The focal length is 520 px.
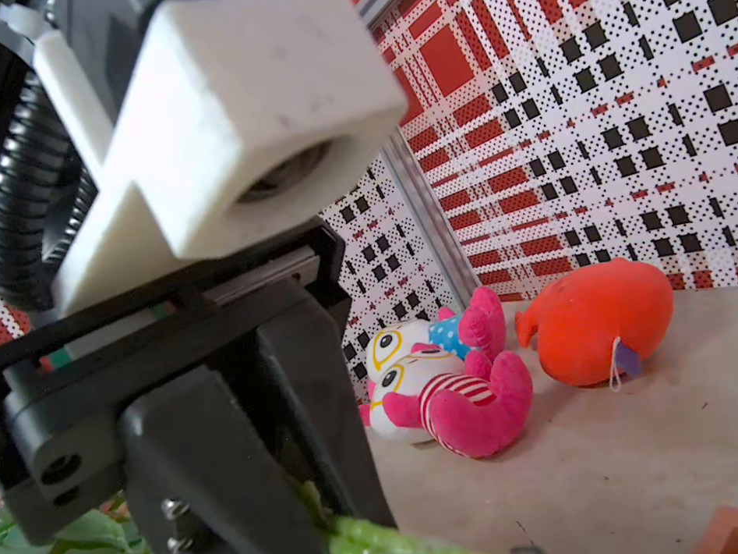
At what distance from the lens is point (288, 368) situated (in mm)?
122

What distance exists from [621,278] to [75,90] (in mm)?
486

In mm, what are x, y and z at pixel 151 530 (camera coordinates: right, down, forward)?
(-57, 62, 131)

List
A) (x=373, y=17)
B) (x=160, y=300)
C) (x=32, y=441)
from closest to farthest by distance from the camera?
(x=32, y=441), (x=160, y=300), (x=373, y=17)

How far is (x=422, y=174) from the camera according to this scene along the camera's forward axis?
87.9 centimetres

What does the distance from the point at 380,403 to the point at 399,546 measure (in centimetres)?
47.5

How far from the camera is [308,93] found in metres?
0.065

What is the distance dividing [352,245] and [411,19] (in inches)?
12.33

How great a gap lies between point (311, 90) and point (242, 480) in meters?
0.075

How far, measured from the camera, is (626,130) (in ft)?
1.935

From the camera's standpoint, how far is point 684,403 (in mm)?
437

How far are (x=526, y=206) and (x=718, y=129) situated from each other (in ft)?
0.860

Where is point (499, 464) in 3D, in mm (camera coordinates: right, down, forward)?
(123, 166, 496)

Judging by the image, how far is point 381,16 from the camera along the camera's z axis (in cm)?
73.7

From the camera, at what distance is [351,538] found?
4.24 inches

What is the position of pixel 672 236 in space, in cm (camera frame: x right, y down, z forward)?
(34.5, -4.1, 61.6)

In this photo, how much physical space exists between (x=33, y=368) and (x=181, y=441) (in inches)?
1.34

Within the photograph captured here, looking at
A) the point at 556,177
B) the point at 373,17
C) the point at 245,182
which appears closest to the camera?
the point at 245,182

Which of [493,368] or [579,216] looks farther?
[579,216]

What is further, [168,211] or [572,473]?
[572,473]

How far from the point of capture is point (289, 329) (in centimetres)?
12.6

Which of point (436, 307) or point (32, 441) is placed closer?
point (32, 441)

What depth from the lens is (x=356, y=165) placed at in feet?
0.279
